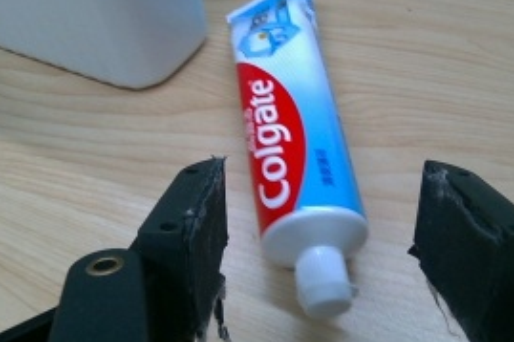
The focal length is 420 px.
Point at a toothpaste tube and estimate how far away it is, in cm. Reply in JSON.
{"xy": [312, 220], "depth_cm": 13.1}
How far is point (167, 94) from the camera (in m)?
0.222
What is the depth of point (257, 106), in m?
0.172
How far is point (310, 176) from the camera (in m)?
0.140
